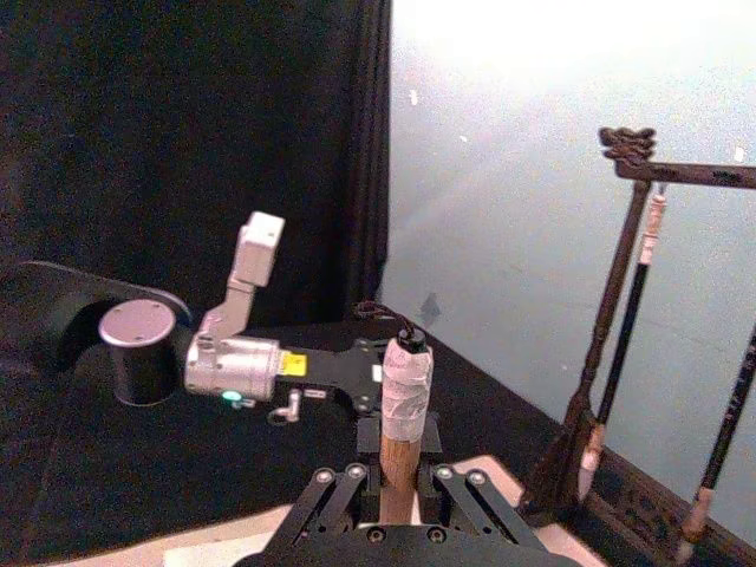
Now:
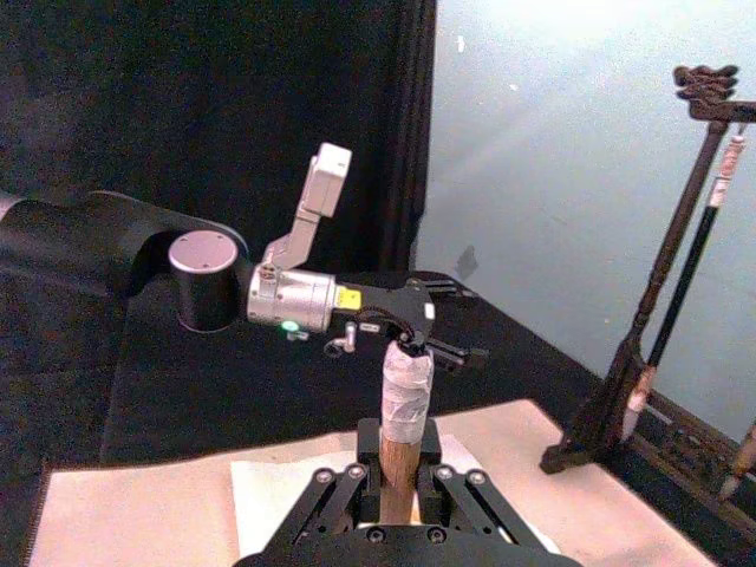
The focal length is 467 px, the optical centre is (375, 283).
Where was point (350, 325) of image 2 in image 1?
[294, 392]
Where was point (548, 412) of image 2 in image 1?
[508, 469]
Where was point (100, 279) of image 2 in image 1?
[25, 355]
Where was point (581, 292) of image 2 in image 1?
[539, 339]
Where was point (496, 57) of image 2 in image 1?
[447, 110]
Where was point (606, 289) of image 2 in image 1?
[563, 336]
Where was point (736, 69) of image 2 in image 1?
[652, 131]
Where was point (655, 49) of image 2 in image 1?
[589, 105]
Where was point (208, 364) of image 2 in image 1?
[154, 434]
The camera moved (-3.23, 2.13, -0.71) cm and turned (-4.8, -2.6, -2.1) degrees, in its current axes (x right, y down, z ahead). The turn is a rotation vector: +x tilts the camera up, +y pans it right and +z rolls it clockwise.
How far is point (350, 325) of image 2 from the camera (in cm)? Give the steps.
Same point in image 1: (294, 392)
Lens distortion: small
With the camera's turn undone = (294, 392) rotated by (4.8, 2.6, 2.1) degrees = (314, 348)
Parallax in x = 314 - 350 = -36 px
Pixels from centre = 314 - 375 = -61 px
Depth = (focal length * move right - pixels from centre * move ahead) / parallax = (467 * (-3.23) - (-61) * (-0.71)) / (-36) = (-1508.41 - 43.31) / (-36) = -1551.72 / (-36) = 43.1 cm
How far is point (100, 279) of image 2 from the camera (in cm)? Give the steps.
Same point in image 1: (25, 355)
Lens distortion: small
With the camera's turn undone = (25, 355) rotated by (4.8, 2.6, 2.1) degrees = (58, 302)
Parallax in x = 58 - 100 = -42 px
Pixels from centre = 58 - 375 = -317 px
Depth = (focal length * move right - pixels from centre * move ahead) / parallax = (467 * (-3.23) - (-317) * (-0.71)) / (-42) = (-1508.41 - 225.07) / (-42) = -1733.48 / (-42) = 41.3 cm
